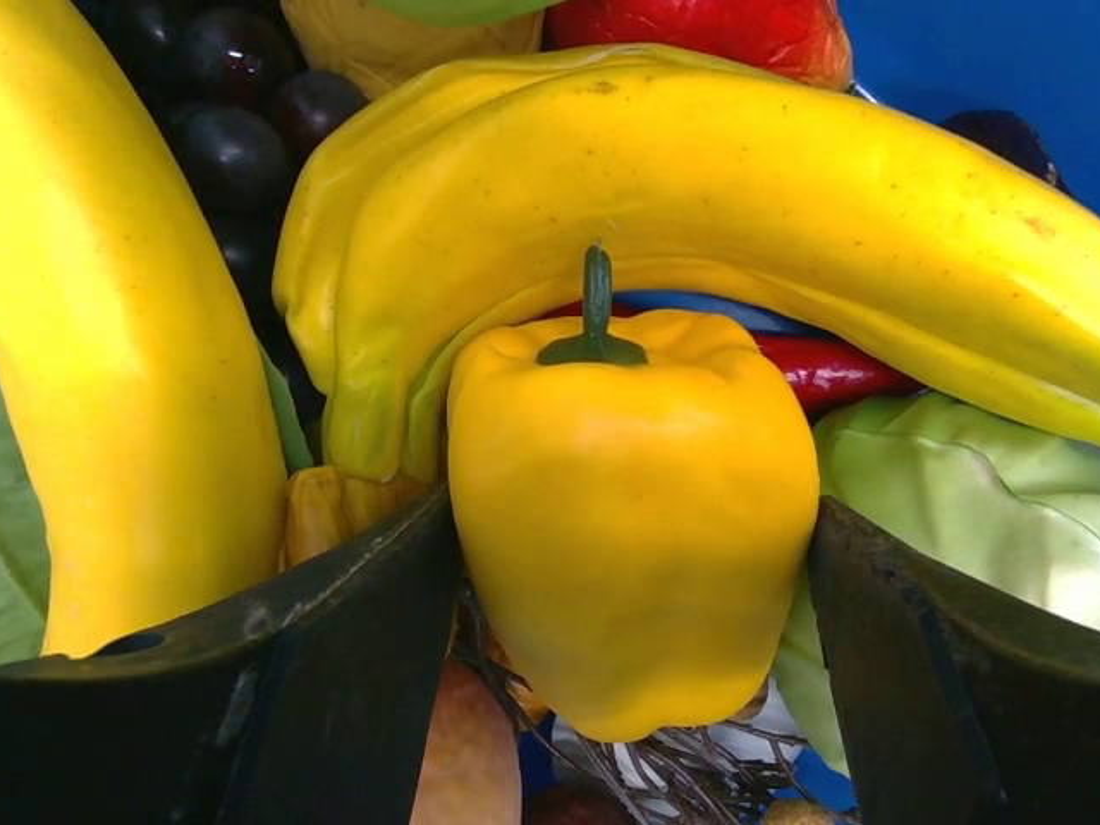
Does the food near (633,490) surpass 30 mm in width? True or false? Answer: true
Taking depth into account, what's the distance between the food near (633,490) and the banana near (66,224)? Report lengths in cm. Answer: Around 8.9 cm.
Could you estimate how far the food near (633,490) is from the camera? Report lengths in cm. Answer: Somewhere near 11.5 cm.
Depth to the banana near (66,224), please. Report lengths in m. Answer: 0.103 m from the camera.
